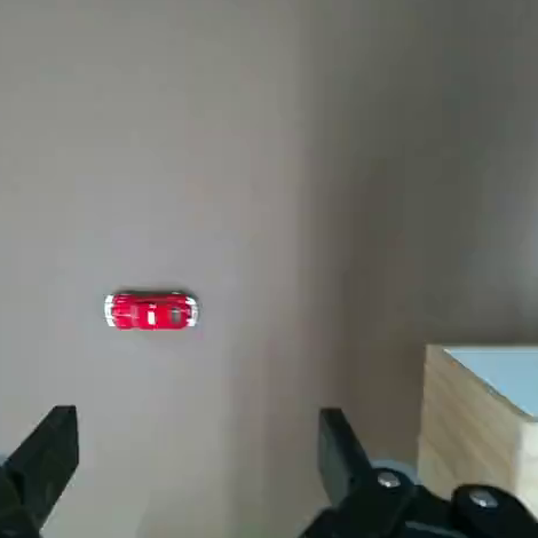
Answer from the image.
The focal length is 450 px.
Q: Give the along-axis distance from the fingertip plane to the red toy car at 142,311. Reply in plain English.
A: Along the gripper's pointing direction, the red toy car at 142,311 lies ahead of the fingertips by 40.6 centimeters.
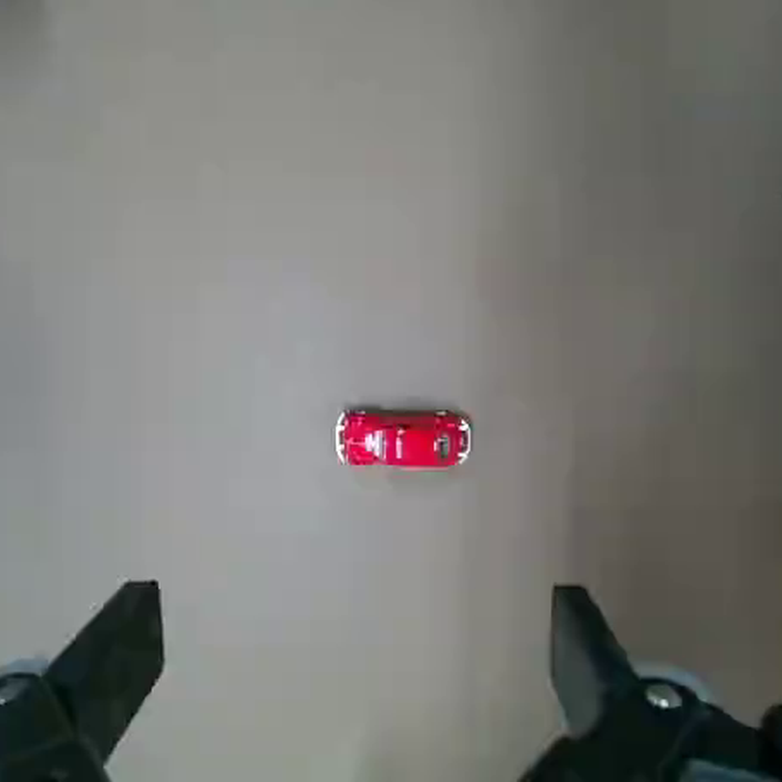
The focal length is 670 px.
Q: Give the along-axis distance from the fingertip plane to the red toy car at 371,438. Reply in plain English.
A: Along the gripper's pointing direction, the red toy car at 371,438 lies ahead of the fingertips by 41.2 centimeters.
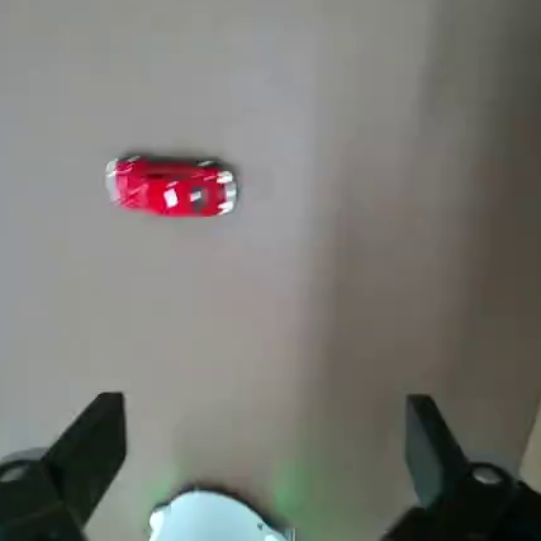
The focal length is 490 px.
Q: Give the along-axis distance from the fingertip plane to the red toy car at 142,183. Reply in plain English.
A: Along the gripper's pointing direction, the red toy car at 142,183 lies ahead of the fingertips by 28.0 centimeters.
